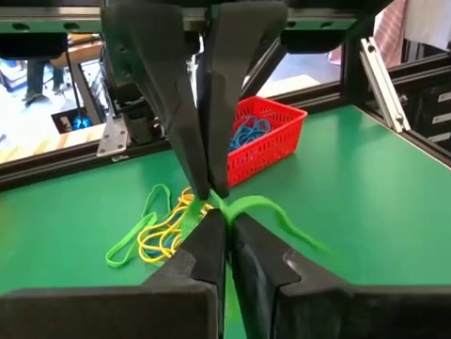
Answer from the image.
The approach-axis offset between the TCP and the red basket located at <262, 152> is 10.8 in.
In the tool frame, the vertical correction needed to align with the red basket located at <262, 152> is 2.0 in down.
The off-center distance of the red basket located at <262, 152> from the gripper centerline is 2.7 in right.
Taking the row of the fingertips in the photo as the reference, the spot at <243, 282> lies below it.
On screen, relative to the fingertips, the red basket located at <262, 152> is higher.
